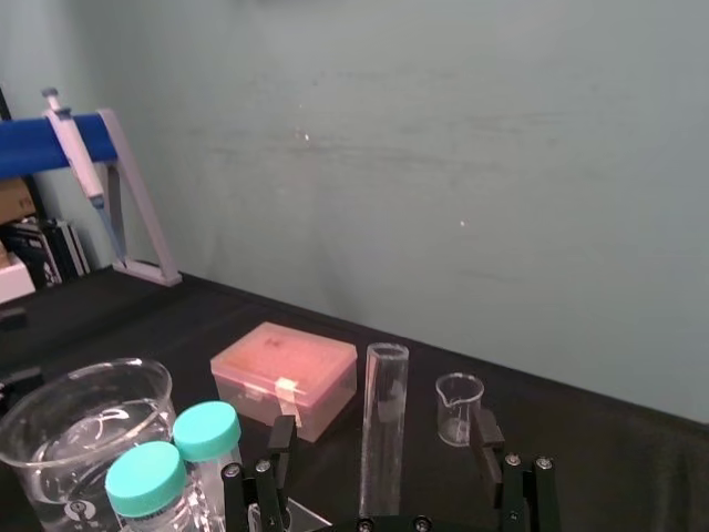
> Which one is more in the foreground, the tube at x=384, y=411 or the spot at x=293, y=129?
the tube at x=384, y=411
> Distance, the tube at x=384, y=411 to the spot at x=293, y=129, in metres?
0.779 meters
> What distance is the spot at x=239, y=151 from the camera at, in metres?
0.975 meters
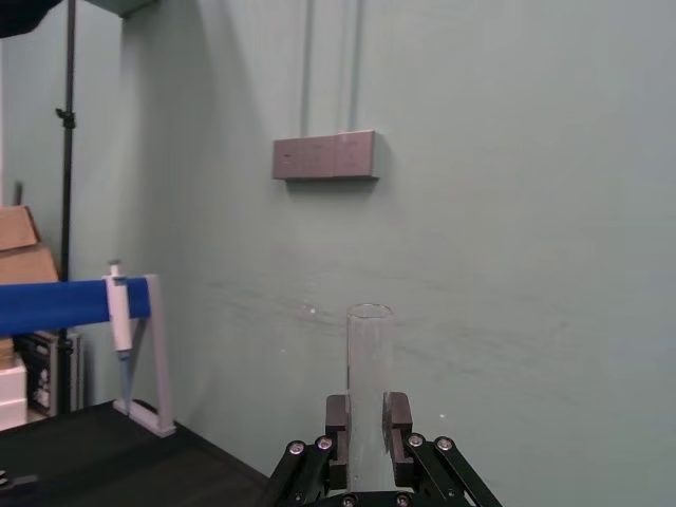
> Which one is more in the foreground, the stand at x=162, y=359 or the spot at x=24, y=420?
the stand at x=162, y=359
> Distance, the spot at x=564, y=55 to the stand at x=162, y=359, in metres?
0.830 meters
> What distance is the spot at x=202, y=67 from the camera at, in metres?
1.148 meters
